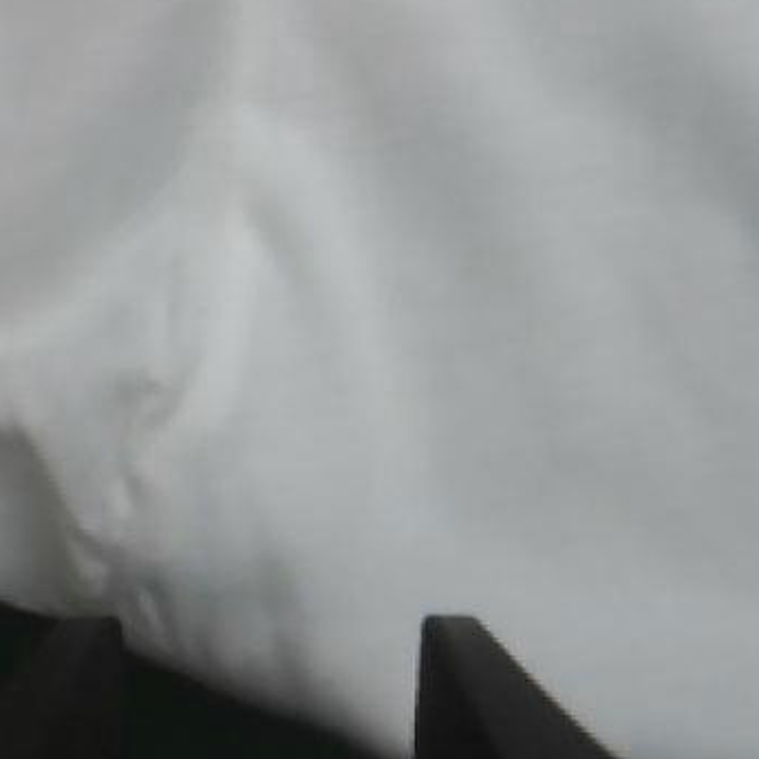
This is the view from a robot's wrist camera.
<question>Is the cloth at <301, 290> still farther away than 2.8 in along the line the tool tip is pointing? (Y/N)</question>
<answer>N.</answer>
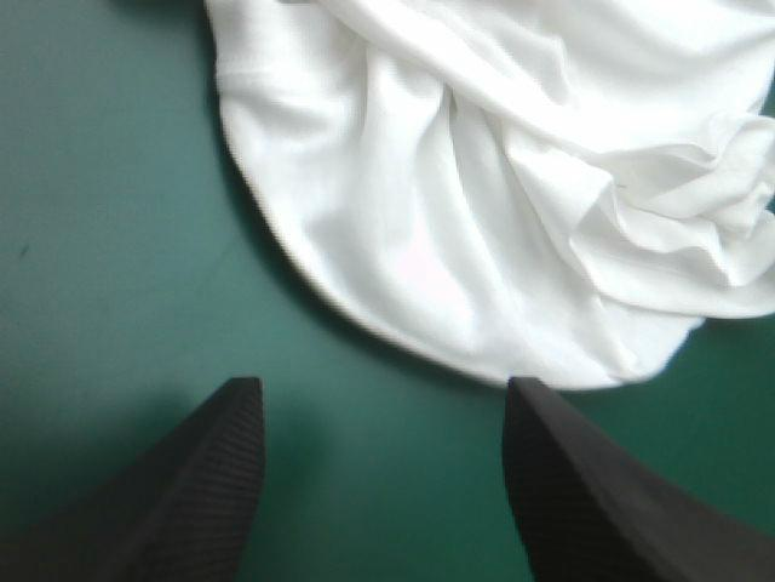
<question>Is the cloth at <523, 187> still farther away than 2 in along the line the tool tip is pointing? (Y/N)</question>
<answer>Y.</answer>
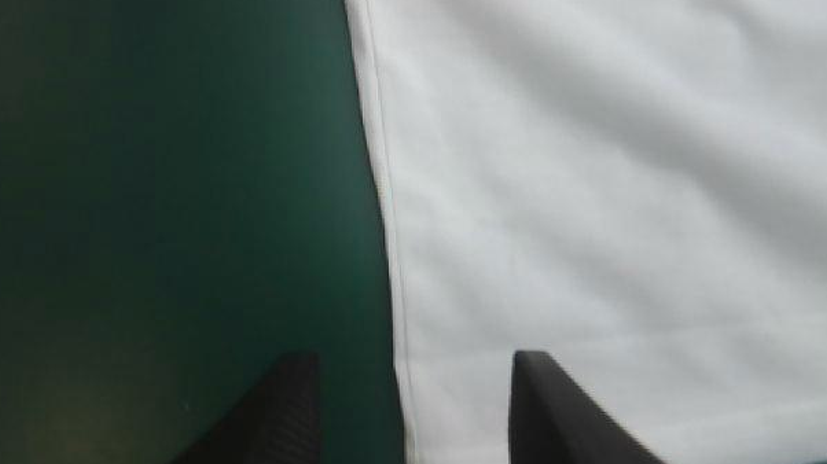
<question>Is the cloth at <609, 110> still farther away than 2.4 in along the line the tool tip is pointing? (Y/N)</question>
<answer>Y.</answer>
